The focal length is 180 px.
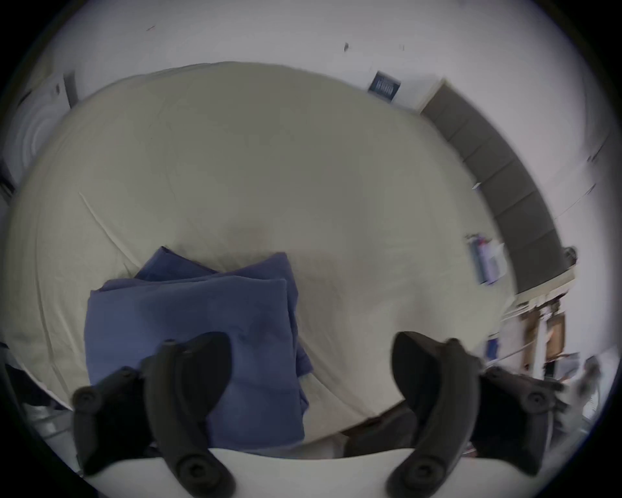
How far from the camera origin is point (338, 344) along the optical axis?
0.223 meters

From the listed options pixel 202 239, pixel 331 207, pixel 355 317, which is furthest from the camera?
pixel 331 207

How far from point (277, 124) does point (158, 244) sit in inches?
14.55

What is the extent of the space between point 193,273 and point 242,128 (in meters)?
0.312

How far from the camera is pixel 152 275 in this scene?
0.155 meters

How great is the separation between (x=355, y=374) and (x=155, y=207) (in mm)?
355

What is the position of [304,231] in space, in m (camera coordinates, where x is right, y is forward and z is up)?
(-0.011, 0.271, 0.027)

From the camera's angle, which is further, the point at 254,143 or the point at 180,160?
the point at 254,143

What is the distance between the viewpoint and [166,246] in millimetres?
175

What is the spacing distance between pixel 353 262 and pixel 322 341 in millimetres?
134

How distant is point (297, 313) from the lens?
21.7cm

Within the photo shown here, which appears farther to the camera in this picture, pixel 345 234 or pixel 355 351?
pixel 345 234

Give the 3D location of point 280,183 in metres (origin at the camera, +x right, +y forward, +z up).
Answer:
(-0.052, 0.289, 0.110)

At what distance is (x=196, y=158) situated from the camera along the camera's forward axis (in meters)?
0.238

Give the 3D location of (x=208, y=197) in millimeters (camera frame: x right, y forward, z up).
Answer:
(-142, 224, 73)

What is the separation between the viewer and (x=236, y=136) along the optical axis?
297 millimetres

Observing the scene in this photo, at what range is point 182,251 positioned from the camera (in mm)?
183

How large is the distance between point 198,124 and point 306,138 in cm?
24.8

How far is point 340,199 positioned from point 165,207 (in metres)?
0.293

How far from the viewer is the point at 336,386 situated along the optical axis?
19.8 centimetres

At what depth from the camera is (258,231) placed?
238mm

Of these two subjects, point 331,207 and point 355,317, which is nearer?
point 355,317

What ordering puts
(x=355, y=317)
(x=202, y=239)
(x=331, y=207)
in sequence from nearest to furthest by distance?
1. (x=202, y=239)
2. (x=355, y=317)
3. (x=331, y=207)
